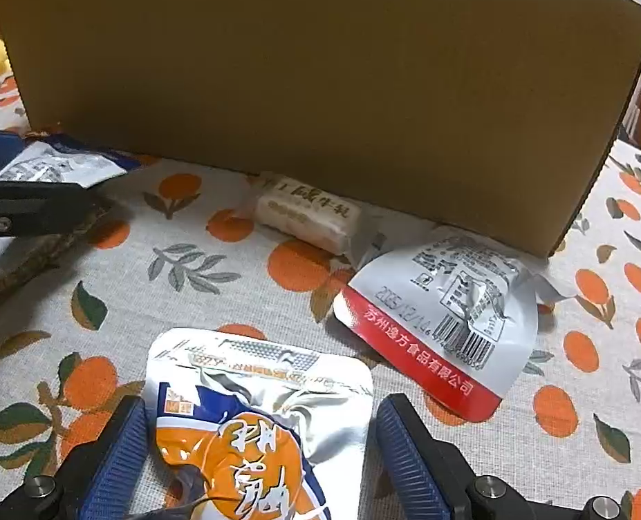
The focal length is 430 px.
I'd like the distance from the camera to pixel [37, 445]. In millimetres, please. I'd say 99mm.
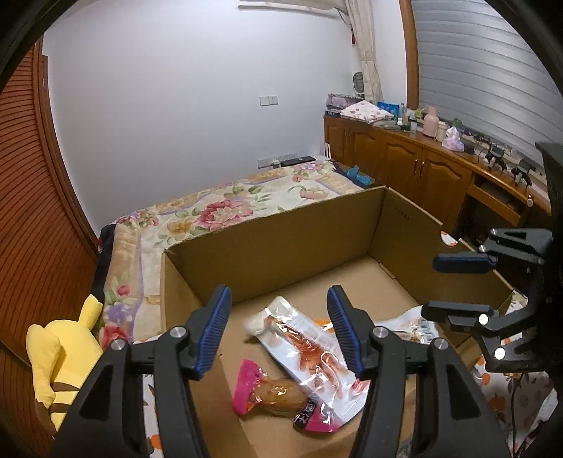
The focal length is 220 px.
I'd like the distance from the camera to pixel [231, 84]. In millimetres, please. I'd say 1430mm.
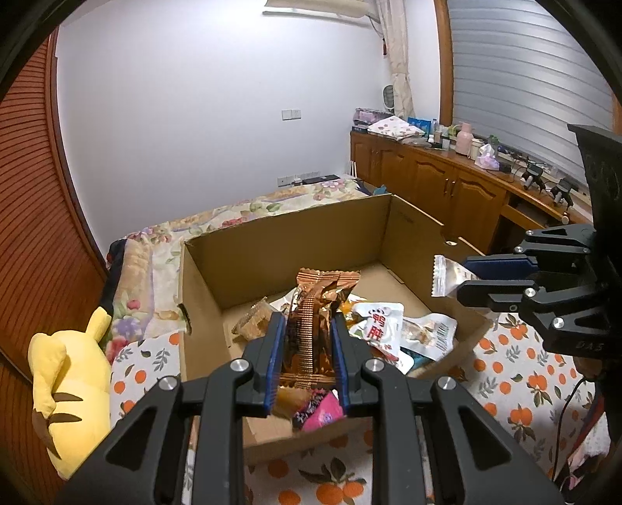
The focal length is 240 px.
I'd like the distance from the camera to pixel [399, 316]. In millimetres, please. I'd say 269mm.
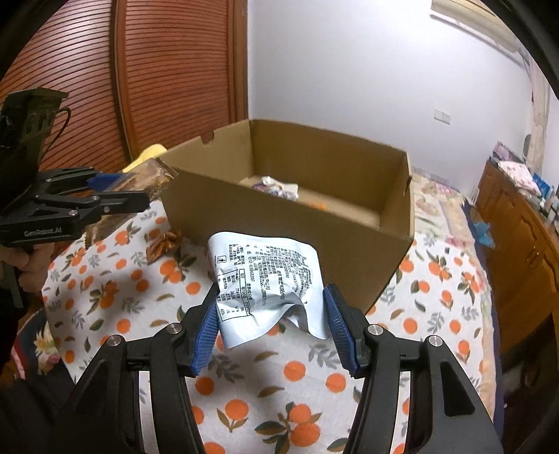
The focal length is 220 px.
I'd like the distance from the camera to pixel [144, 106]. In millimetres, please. I'd say 645mm.
